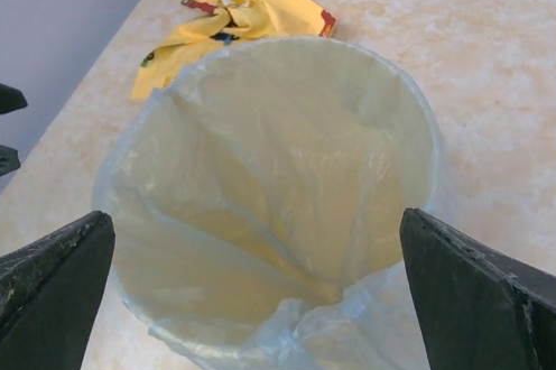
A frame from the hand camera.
Give me the side offset to the bag near x=270, y=166, measured from the fingertips. Measure in cm.
0.6 centimeters to the right

how much further does the gripper need to advance to be level with the bag near x=270, y=166
(A) 19.8 centimeters
(B) 11.6 centimeters
(C) 57.4 centimeters
(D) 33.7 centimeters
A

